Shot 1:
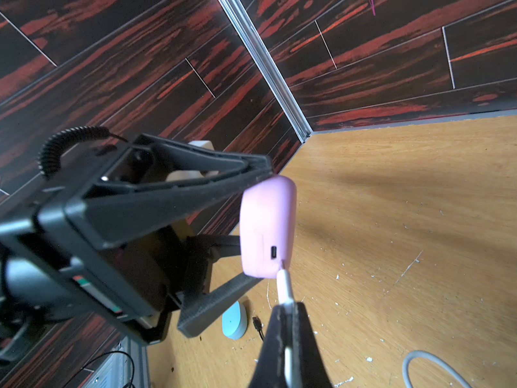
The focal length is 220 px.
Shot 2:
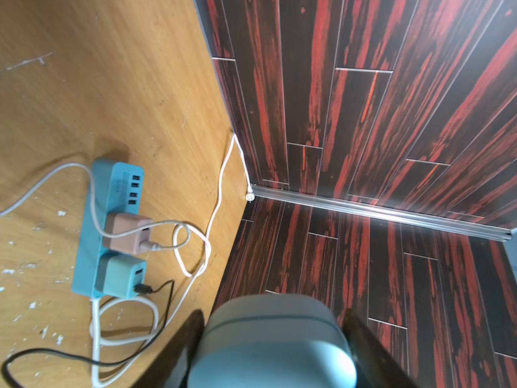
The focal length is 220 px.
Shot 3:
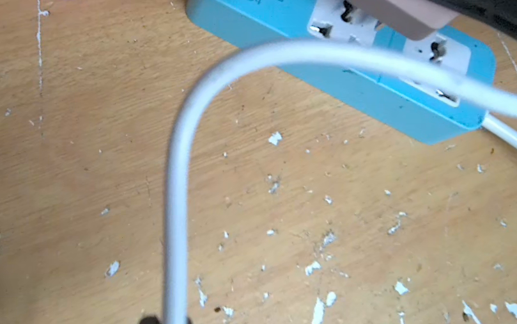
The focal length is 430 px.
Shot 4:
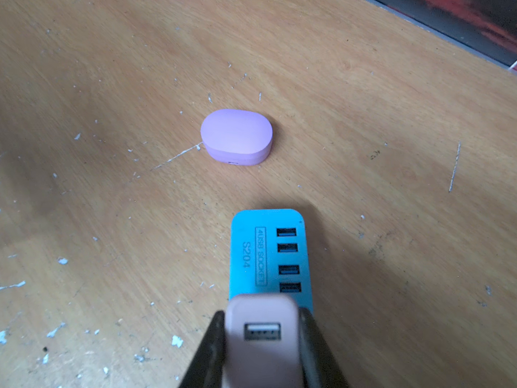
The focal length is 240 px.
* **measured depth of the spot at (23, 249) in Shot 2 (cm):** 22.1
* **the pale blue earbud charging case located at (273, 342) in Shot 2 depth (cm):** 6.7
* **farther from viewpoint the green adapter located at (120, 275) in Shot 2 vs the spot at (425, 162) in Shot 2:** spot at (425, 162) in Shot 2
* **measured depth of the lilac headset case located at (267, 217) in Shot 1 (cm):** 10.3
